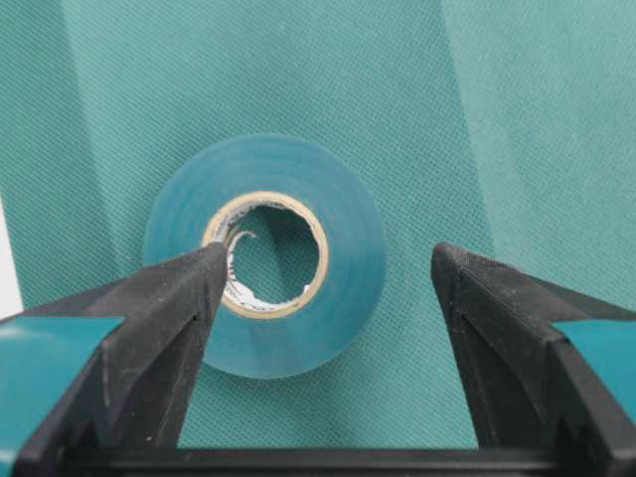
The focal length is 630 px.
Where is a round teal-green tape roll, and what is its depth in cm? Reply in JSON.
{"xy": [263, 340], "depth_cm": 18.1}
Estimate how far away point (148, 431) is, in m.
0.124
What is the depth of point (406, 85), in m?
0.197
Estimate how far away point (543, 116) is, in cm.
19.4
